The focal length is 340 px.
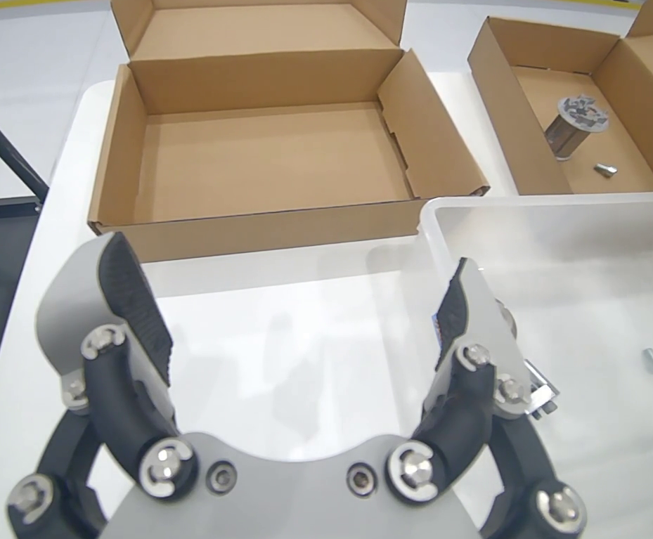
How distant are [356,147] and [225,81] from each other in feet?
0.551

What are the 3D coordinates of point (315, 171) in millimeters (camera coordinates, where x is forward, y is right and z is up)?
(364, -12, 106)

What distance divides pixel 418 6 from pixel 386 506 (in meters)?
2.082

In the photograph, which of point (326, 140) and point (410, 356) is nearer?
point (410, 356)

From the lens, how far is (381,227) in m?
0.314

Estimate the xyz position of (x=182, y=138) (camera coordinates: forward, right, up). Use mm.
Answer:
(353, -162, 149)

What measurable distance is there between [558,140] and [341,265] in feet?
0.989

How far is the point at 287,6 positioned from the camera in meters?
0.437

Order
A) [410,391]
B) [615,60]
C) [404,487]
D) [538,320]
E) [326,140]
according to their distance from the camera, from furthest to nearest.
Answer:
[615,60] → [326,140] → [538,320] → [410,391] → [404,487]

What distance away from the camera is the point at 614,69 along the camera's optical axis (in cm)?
47.8

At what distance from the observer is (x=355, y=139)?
1.298 ft

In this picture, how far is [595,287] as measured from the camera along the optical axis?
0.357 meters

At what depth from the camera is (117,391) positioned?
7.4 centimetres

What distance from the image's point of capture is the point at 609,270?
369mm

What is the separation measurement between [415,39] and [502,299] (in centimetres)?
155.5

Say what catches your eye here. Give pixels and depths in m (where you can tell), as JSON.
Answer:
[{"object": "clear plastic tray", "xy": [534, 210]}, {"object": "empty cardboard box", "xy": [267, 153], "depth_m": 0.365}]

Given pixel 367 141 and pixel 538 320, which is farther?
pixel 367 141

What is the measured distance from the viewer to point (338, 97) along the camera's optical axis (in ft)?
1.345
